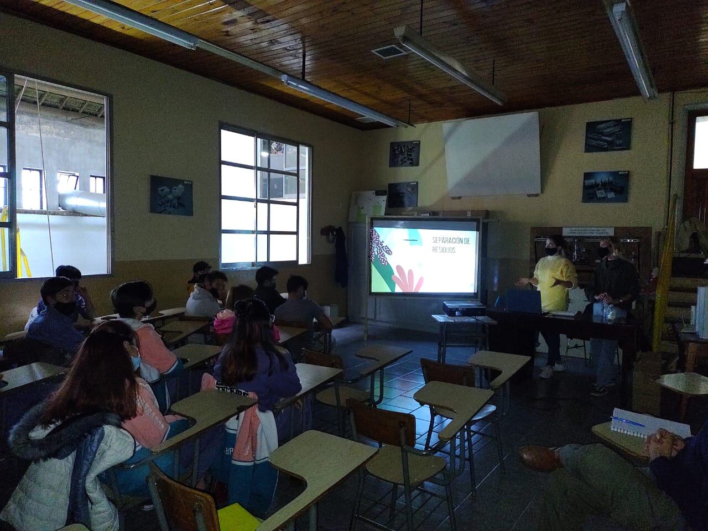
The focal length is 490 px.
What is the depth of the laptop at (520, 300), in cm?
471.9
